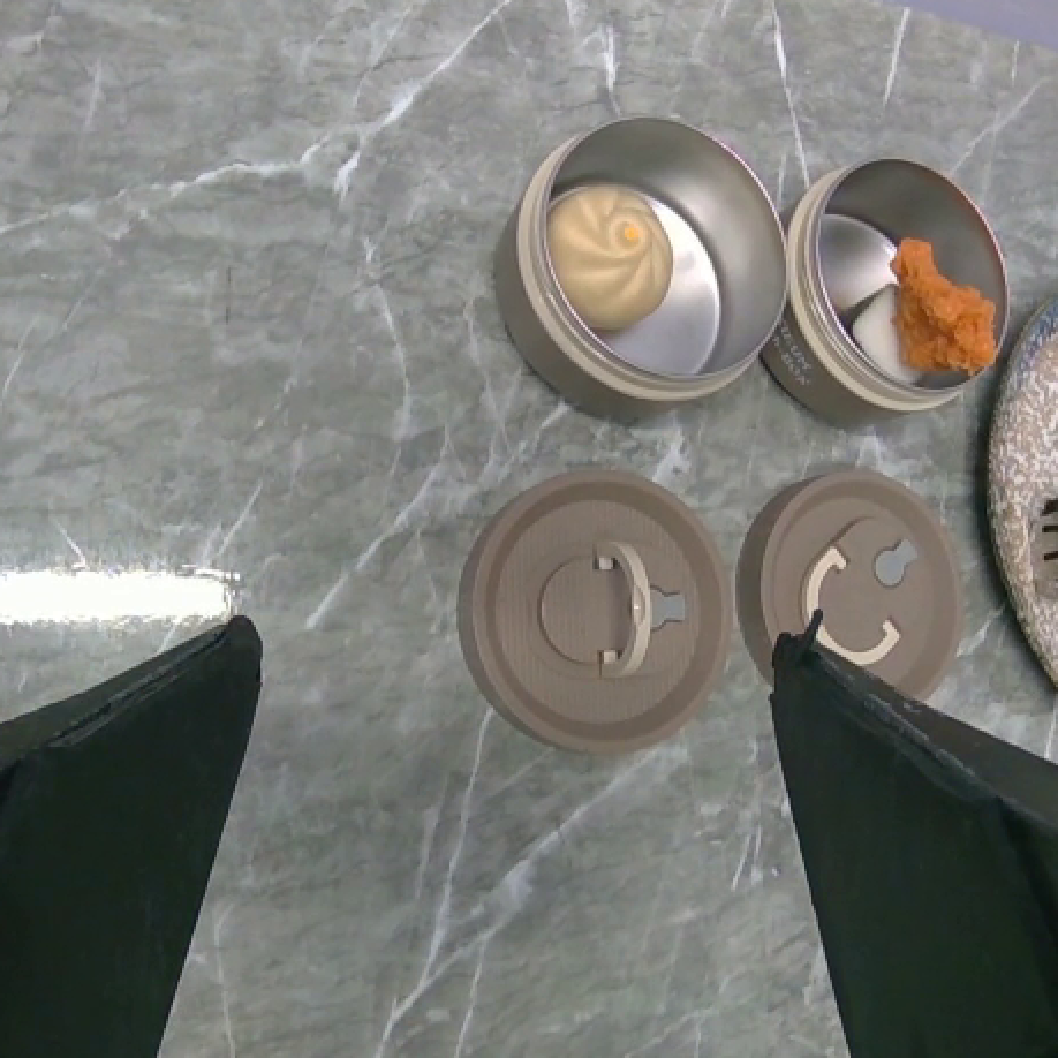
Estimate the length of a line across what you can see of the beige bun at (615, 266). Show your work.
Physical span: about 5.8 cm
Opposite edges: (584, 187), (638, 322)
Span in the image = sqrt((638 - 584)^2 + (322 - 187)^2) = 145 px
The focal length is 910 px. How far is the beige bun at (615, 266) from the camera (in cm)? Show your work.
Distance from the camera = focal length * physical span / span in the image = 910 * 5.8 / 145 = 36.4 cm
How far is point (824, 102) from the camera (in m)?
0.463
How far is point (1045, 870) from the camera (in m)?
0.067
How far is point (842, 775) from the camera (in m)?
0.114
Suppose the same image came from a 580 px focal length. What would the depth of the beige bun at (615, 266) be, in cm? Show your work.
Distance from the camera = focal length * physical span / span in the image = 580 * 5.8 / 145 = 23.2 cm
